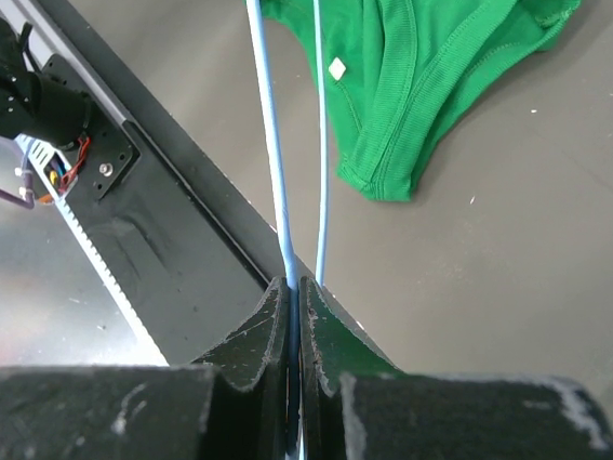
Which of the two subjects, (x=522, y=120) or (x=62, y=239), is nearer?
(x=522, y=120)

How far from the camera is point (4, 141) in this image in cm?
53.1

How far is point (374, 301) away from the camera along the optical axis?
31.7cm

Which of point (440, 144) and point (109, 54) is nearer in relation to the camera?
point (440, 144)

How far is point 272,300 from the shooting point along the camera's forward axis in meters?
0.117

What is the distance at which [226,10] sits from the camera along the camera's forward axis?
40.8cm

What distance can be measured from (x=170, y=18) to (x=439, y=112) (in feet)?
1.009

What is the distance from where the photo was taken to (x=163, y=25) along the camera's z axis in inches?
17.41

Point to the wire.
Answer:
(268, 127)

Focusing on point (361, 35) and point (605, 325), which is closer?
point (605, 325)

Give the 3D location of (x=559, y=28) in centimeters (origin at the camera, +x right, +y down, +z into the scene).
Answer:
(15.9, -12.6, 26.2)

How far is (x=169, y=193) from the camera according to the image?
16.06 inches

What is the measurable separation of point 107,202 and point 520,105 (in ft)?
1.274

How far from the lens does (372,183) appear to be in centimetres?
30.3

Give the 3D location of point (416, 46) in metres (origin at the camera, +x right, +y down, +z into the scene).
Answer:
(0.077, -0.128, 0.292)

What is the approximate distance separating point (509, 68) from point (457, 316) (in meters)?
0.178

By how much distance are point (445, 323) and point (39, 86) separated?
16.46 inches

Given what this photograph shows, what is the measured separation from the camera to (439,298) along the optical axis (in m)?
0.298
